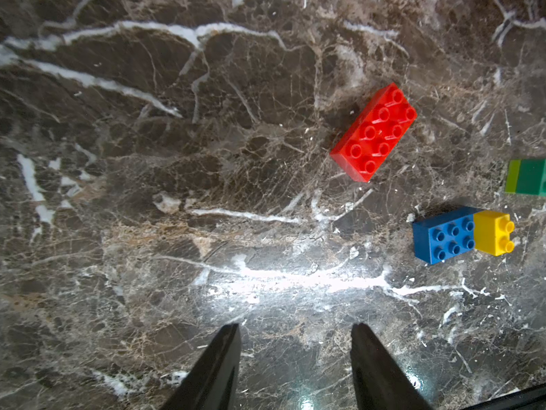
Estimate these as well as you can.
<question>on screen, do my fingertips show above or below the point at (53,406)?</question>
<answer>above</answer>
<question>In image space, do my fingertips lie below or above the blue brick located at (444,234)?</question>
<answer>below</answer>
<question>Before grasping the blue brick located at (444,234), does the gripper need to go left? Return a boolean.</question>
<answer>false</answer>
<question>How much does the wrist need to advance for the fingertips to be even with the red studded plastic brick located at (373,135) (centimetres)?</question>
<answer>~11 centimetres</answer>
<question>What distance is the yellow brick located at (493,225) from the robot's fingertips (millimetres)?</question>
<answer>~193 millimetres</answer>
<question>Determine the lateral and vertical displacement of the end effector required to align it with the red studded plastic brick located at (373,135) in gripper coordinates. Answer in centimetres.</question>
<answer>6 centimetres to the right and 6 centimetres up</answer>
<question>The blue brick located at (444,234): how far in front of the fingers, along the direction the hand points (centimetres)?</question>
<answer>~10 centimetres</answer>
